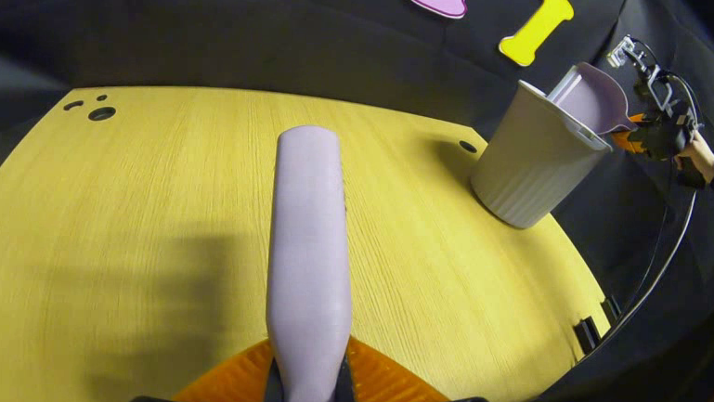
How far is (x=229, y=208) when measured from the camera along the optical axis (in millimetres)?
320

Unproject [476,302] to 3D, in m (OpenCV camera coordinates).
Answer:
(0.160, 0.145, 0.343)

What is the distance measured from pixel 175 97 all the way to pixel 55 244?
38.0 centimetres

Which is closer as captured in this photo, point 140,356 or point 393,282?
point 140,356

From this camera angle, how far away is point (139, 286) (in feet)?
0.700

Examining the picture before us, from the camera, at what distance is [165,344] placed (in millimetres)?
187

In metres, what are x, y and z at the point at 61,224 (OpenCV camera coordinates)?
(-0.328, 0.029, 0.209)

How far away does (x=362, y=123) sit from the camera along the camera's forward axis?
22.64 inches

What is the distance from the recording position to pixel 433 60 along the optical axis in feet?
1.833

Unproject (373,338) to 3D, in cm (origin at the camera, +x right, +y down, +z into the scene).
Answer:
(2.2, 15.3, 26.6)

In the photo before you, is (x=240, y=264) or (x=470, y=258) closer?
(x=240, y=264)

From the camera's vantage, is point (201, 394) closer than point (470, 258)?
Yes

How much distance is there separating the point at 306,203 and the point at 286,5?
46.9cm

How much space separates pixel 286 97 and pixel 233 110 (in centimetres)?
12.8

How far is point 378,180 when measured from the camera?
45.1 centimetres

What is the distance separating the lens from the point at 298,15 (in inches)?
16.24

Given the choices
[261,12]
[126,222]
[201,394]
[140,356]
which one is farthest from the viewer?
[261,12]

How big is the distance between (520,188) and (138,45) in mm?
722

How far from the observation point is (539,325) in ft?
1.148

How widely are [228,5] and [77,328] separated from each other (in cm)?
54.7

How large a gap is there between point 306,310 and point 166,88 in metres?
0.592

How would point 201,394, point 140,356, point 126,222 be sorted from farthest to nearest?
point 126,222
point 140,356
point 201,394

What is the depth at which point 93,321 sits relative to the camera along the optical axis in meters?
0.166
